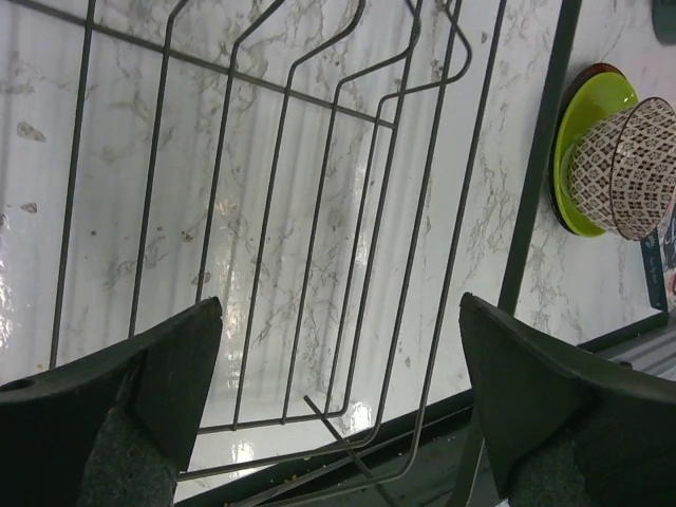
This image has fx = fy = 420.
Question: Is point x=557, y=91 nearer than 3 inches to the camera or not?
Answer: No.

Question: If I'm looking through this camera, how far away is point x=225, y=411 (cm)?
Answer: 25.8 centimetres.

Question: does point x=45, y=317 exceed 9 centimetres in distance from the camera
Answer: Yes.

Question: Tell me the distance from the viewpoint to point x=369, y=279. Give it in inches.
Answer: 11.6 inches.

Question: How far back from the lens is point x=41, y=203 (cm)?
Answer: 19.0 centimetres.

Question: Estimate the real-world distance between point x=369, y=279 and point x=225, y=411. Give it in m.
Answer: 0.128 metres.

